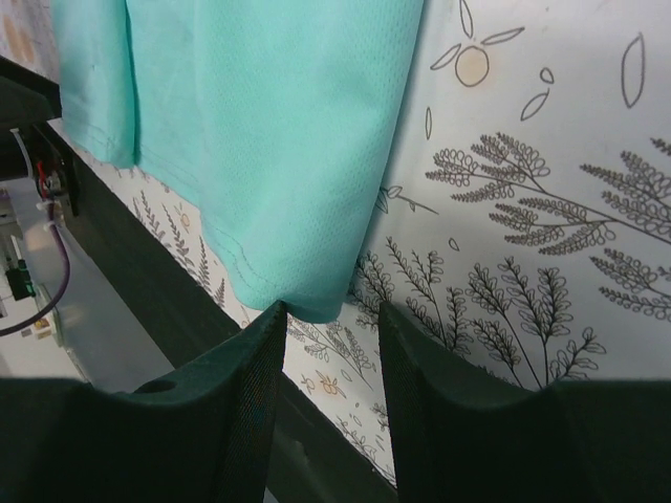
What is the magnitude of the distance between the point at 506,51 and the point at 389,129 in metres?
0.035

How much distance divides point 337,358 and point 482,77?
12.6 centimetres

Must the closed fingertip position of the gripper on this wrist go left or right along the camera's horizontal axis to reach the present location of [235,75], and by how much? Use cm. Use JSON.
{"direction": "left", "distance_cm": 3.4}

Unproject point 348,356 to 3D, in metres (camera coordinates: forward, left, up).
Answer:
(0.176, -0.005, -0.043)

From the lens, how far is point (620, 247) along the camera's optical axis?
0.093m

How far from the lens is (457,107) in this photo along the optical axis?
0.109 m

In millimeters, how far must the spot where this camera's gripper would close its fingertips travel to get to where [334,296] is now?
6

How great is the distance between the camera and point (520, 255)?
11.0 centimetres

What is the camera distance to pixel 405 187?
12.8 centimetres

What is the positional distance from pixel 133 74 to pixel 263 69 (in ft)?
0.412

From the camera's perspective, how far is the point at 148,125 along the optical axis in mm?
230

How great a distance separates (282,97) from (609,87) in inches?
3.68

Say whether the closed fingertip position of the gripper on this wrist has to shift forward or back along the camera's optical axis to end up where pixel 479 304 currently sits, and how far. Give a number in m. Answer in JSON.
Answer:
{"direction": "back", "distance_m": 0.026}

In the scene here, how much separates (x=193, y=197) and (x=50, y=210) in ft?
1.194

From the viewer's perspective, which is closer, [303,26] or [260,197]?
[303,26]

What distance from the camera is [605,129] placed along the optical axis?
8.8 cm

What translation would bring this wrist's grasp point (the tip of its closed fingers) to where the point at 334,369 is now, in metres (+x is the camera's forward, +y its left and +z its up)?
(0.037, -0.001, -0.032)

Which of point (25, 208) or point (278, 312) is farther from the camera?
point (25, 208)

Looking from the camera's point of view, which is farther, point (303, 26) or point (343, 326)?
point (343, 326)

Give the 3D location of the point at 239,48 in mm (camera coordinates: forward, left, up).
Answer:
(143, 34, 73)

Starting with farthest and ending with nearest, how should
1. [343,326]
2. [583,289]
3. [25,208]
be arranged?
[25,208], [343,326], [583,289]

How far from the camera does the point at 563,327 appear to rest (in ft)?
0.354

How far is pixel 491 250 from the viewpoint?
11.5cm

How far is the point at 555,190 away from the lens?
99mm

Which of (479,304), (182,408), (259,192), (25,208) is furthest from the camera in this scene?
(25,208)

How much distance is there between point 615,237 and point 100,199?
36.7 centimetres

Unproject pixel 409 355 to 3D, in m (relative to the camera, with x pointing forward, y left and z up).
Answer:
(0.092, -0.016, -0.022)
